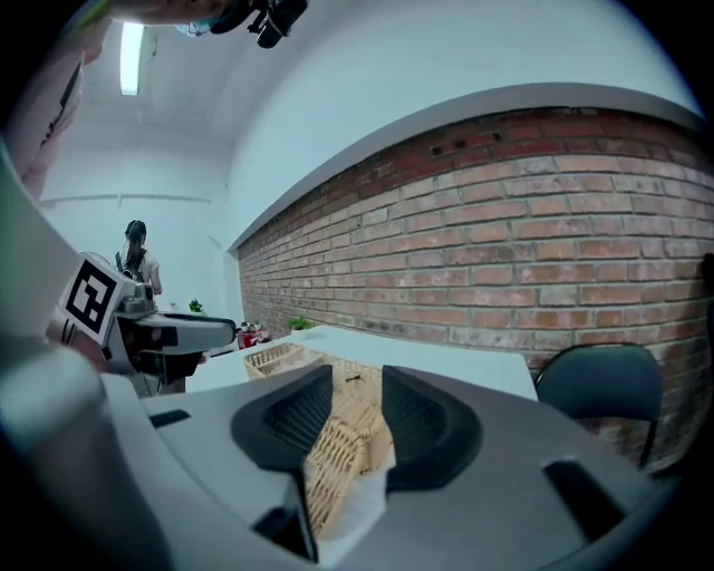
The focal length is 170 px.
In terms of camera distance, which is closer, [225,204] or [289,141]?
[289,141]

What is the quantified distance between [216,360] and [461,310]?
75.7cm

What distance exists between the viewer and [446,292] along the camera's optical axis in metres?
0.456

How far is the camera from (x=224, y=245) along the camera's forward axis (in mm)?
1760

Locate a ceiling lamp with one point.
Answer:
(129, 57)

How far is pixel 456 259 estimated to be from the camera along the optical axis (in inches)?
17.02

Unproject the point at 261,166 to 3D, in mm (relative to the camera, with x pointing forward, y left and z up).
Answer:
(947, 669, 816)

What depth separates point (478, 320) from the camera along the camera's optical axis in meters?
0.403

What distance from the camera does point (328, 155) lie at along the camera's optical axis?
0.527 meters

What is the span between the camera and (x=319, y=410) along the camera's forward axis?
86mm

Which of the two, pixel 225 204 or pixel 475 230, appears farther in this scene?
pixel 225 204

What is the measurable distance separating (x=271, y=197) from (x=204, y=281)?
1.613 metres

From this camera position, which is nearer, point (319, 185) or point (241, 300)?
point (319, 185)

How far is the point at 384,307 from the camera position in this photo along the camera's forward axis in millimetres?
596

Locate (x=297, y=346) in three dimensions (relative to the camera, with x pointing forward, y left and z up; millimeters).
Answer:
(363, 138, -147)

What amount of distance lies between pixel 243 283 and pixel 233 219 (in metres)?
0.733

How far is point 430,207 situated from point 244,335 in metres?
1.641

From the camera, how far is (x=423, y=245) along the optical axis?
1.609ft
